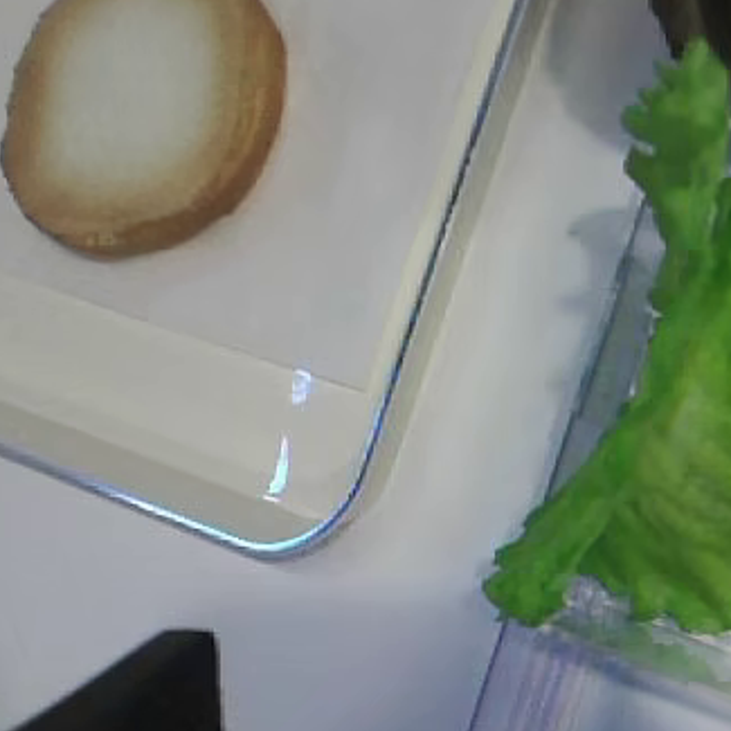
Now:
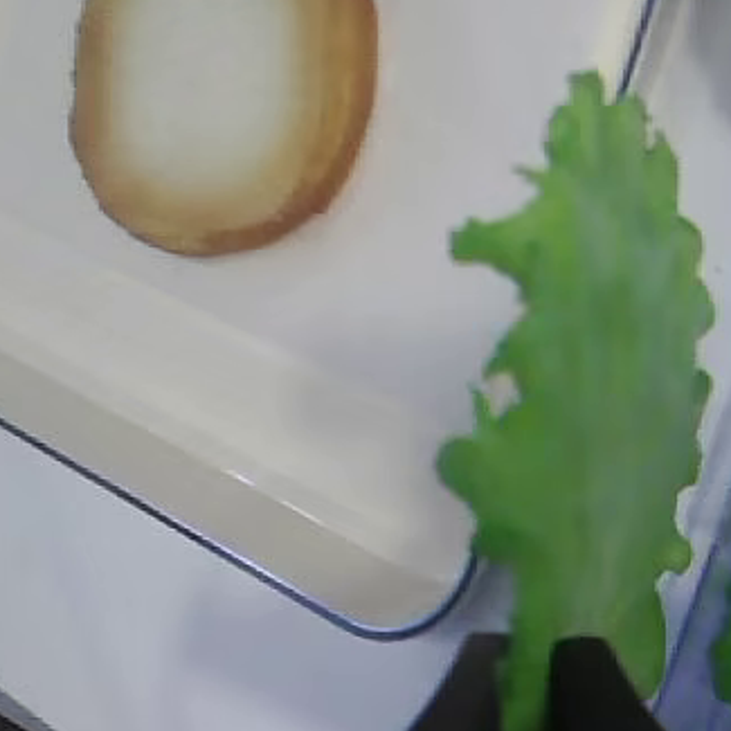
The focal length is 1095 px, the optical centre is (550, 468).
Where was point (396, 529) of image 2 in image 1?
[290, 481]
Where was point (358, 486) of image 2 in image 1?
[255, 447]
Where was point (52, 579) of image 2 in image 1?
out of view
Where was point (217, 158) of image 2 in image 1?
[139, 162]
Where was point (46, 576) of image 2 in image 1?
out of view
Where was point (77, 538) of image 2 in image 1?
out of view
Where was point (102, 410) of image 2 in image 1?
[6, 406]
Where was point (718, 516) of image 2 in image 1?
[576, 434]
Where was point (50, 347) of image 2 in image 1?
out of view
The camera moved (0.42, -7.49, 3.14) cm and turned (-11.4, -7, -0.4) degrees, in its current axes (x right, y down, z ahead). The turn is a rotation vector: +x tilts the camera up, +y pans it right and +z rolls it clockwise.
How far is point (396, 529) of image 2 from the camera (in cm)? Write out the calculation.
In image 1: (290, 481)
Lens distortion: small
With the camera's turn undone = (290, 481) rotated by (11.4, 7, 0.4) degrees = (426, 261)
Disparity in y = 261 - 529 = -268 px
Pixels from centre = 261 - 468 = -207 px
Depth = (focal length * move down - pixels from centre * move ahead) / disparity = (1095 * (-7.49) - (-207) * 3.14) / (-268) = (-8201.55 - (-649.98)) / (-268) = -7551.57 / (-268) = 28.2 cm
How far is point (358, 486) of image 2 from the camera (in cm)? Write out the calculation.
In image 1: (255, 447)
Lens distortion: small
With the camera's turn undone = (255, 447) rotated by (11.4, 7, 0.4) degrees = (391, 227)
Disparity in y = 227 - 486 = -259 px
Pixels from centre = 227 - 468 = -241 px
Depth = (focal length * move down - pixels from centre * move ahead) / disparity = (1095 * (-7.49) - (-241) * 3.14) / (-259) = (-8201.55 - (-756.74)) / (-259) = -7444.81 / (-259) = 28.7 cm
